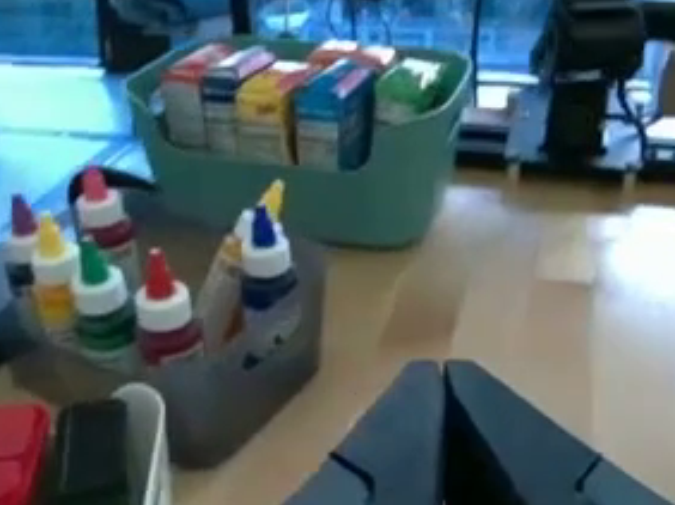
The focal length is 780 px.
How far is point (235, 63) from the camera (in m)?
0.638
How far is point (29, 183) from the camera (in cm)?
273.4
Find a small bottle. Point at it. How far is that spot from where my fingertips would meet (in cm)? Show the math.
Where the fingertips would meet: at (435, 395), depth ≈ 11.0 cm
Small bottle: at (104, 309), depth ≈ 41.1 cm
Forward = object depth − fingertip depth = 41.1 − 11.0 = 30.1 cm
Right of the fingertips ≈ -14.8 cm
Down from the fingertips ≈ 0.8 cm
Total distance = √(forward² + right² + down²) = √(30.1² + (-14.8)² + 0.8²) = 33.6 cm
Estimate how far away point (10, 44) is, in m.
3.815
